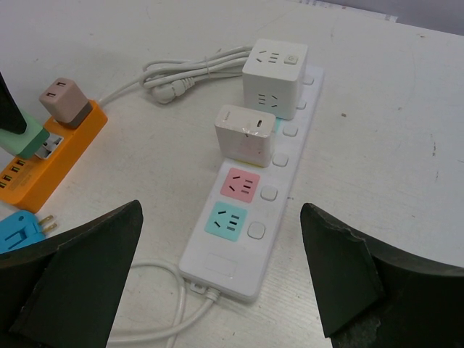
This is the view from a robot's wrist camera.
Measured from the camera, the orange power strip at (27, 180) is 31.9cm away.
The estimated width of the white plug at (245, 133) is 5.6cm.
From where the picture was taken, the white plug at (245, 133) is about 26.2cm away.
The white power strip at (229, 246) lies at a distance from the white plug at (245, 133) of about 10.6cm.
Comparing how far the white power strip at (229, 246) and the blue plug at (22, 230) are from the camera, the nearer is the white power strip.
